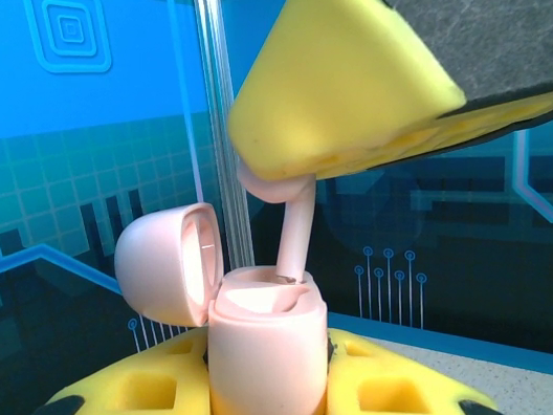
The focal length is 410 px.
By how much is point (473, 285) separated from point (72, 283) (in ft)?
1.996

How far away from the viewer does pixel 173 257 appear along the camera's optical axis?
0.080m

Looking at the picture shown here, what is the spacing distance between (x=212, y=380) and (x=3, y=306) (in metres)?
0.532

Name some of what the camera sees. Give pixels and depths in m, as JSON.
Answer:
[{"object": "pale pink earbud", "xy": [292, 228], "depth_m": 0.085}, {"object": "open pale pink charging case", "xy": [266, 368], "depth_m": 0.068}]

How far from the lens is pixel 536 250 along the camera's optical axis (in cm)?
59.8

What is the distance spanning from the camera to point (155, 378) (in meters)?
0.073

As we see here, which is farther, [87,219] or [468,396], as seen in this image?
[87,219]

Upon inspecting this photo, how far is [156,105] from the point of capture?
0.679m

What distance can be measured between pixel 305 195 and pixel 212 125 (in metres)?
0.734

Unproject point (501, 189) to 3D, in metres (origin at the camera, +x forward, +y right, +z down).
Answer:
(0.600, 0.327, -0.027)

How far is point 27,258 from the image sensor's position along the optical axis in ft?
1.666

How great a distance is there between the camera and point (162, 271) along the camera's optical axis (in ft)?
0.266

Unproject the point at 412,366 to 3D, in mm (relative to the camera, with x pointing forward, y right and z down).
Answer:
(77, 25, 30)

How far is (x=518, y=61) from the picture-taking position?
6.2cm

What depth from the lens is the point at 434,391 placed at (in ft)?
0.231

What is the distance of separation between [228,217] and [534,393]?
572mm

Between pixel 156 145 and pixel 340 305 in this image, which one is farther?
pixel 340 305

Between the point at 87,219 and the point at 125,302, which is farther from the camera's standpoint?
the point at 125,302
